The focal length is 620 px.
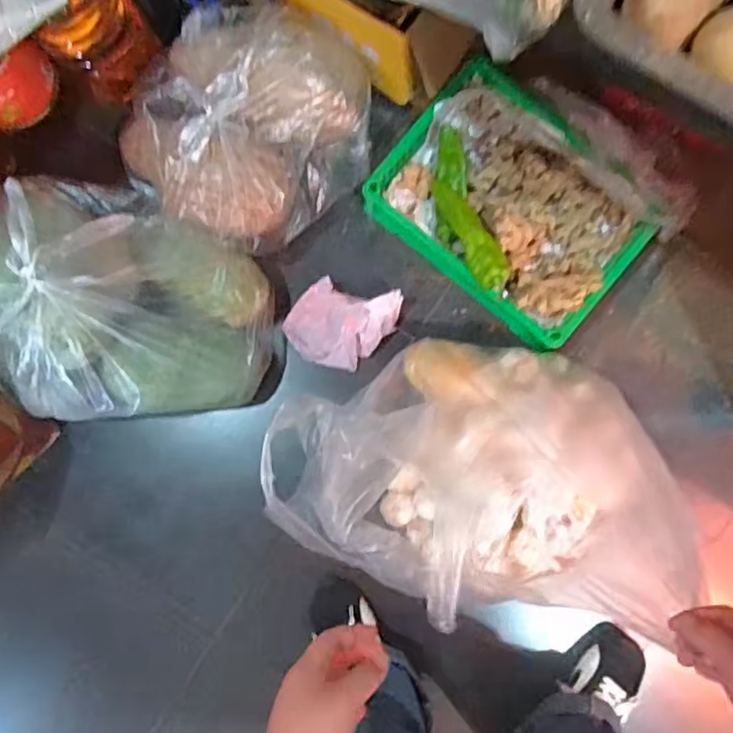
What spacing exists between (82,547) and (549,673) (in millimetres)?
849

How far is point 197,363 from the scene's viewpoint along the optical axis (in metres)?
0.961

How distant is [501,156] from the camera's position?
103.7cm

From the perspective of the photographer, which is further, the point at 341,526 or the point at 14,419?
the point at 14,419

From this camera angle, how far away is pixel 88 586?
113.5 cm

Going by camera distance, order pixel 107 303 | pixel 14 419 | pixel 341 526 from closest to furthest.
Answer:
pixel 341 526, pixel 107 303, pixel 14 419

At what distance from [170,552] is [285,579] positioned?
0.221 m

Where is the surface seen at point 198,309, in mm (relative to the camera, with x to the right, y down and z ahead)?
(-263, -88, 960)

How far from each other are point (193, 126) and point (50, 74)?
286 millimetres

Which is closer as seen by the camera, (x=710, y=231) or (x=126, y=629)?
(x=710, y=231)

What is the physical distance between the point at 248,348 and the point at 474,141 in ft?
1.684

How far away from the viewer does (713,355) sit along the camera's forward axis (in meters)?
1.080

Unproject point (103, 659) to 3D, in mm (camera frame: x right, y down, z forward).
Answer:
(-496, 552, 1158)

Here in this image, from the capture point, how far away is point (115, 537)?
1.111 m

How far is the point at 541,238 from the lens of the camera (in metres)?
1.014

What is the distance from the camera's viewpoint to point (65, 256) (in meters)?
0.846

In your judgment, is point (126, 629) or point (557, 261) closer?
point (557, 261)

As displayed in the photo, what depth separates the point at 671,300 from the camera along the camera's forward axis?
1.068m

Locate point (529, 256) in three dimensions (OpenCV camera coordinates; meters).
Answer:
(0.270, -0.181, 1.015)

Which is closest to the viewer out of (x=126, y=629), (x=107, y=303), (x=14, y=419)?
(x=107, y=303)

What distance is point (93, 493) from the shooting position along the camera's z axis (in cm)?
109.6

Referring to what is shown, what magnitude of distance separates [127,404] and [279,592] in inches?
16.50

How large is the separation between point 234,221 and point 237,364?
0.222 m
